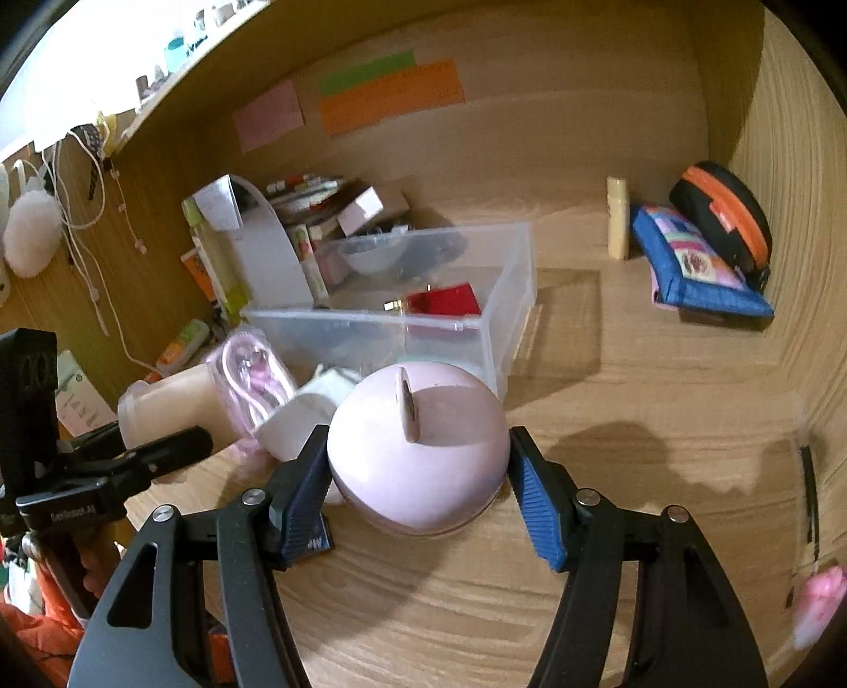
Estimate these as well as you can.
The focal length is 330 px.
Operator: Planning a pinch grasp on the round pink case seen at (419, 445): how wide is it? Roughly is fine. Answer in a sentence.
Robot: For the round pink case seen at (419, 445), the width is 6 cm.
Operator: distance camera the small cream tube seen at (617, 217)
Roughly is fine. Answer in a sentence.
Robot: The small cream tube seen at (617, 217) is at a depth of 30 cm.
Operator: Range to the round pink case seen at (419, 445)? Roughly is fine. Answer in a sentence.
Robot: The distance between the lens and the round pink case seen at (419, 445) is 9 cm.
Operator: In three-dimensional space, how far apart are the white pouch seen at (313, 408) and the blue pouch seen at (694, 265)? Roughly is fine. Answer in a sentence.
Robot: Going straight from the white pouch seen at (313, 408) to the blue pouch seen at (694, 265) covers 32 cm.
